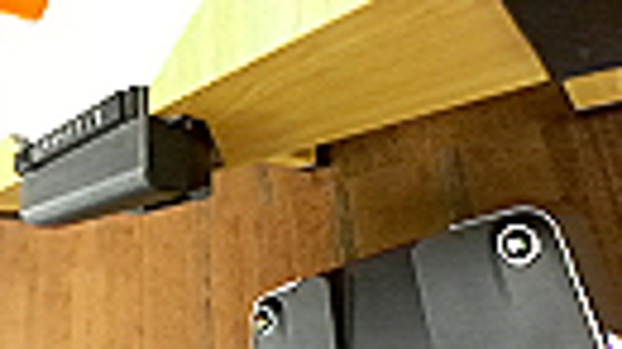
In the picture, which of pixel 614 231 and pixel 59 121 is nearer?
pixel 59 121

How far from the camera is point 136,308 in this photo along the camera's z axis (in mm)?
1794

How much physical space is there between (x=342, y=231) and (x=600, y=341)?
70.1cm

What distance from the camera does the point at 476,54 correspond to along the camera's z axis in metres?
0.231

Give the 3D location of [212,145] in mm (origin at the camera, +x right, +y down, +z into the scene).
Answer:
(-84, -25, 383)

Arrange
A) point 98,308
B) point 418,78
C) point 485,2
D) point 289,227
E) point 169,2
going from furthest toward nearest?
point 98,308 → point 289,227 → point 169,2 → point 418,78 → point 485,2

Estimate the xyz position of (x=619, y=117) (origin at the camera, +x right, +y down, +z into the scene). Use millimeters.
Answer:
(567, -106, 759)

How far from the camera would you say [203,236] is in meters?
1.552

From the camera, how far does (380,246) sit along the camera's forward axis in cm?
106.1

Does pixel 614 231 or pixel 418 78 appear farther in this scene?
pixel 614 231

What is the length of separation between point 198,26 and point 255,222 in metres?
1.115

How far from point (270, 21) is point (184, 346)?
1538mm

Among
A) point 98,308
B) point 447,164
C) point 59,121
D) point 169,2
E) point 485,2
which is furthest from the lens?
point 98,308

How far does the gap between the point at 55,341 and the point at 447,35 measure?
264.0cm

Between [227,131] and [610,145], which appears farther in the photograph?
[610,145]

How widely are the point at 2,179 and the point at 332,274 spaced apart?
21.69 inches

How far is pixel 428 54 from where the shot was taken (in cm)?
23.4

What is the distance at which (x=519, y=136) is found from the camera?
2.858 ft

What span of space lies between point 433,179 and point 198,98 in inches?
30.60

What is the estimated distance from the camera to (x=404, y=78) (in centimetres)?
26.4

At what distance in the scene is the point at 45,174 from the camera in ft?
1.367

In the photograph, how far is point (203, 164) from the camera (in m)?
0.351

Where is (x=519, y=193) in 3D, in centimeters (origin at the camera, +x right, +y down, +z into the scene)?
(42.6, 3.9, 85.7)
